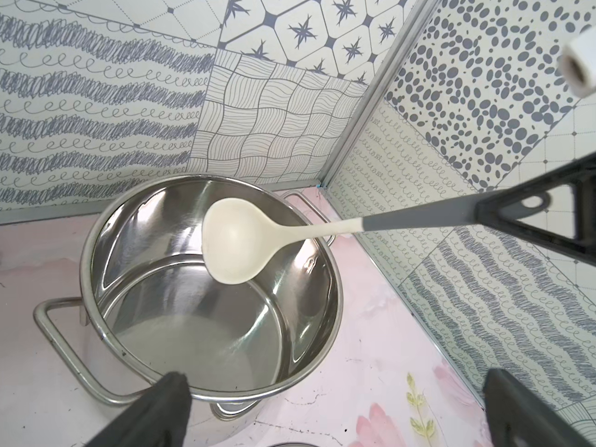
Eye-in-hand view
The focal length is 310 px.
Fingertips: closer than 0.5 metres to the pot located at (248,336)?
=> Yep
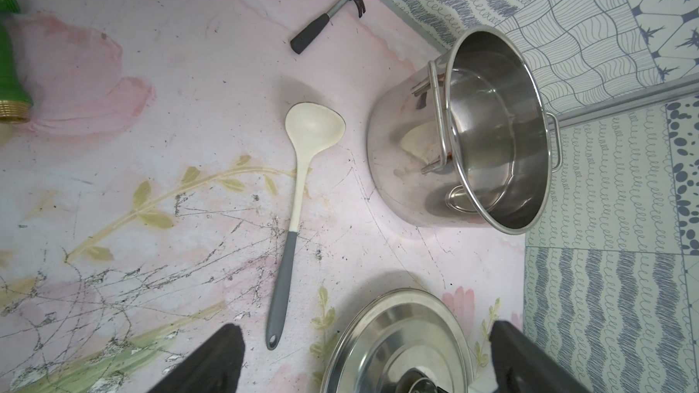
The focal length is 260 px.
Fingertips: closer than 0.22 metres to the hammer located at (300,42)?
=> Nope
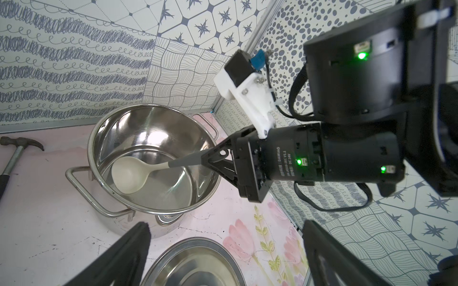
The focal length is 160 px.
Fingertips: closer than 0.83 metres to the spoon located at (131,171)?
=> Yep
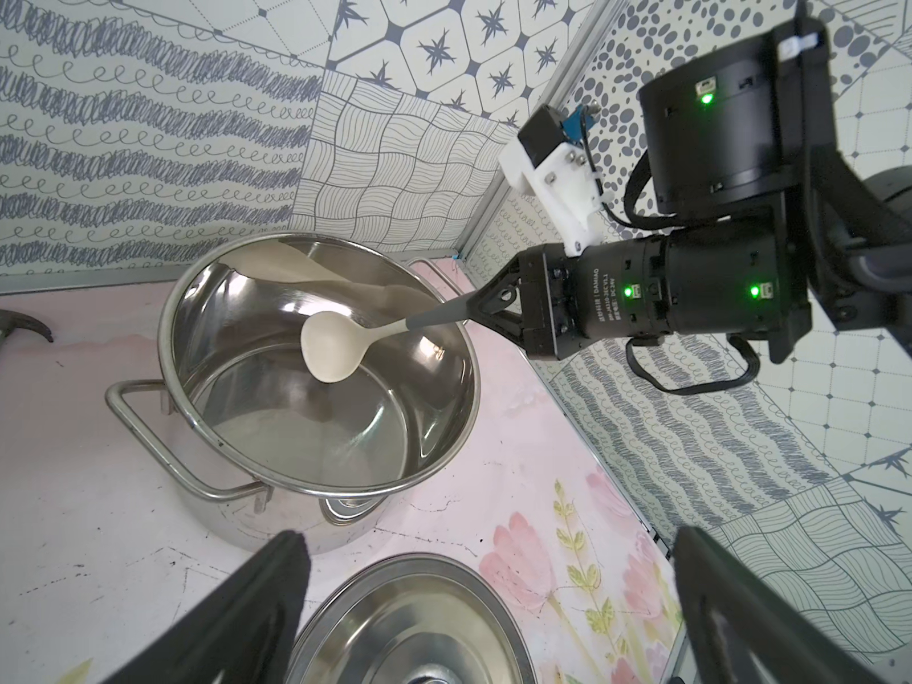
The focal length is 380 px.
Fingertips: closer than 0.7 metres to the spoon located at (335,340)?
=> Yep
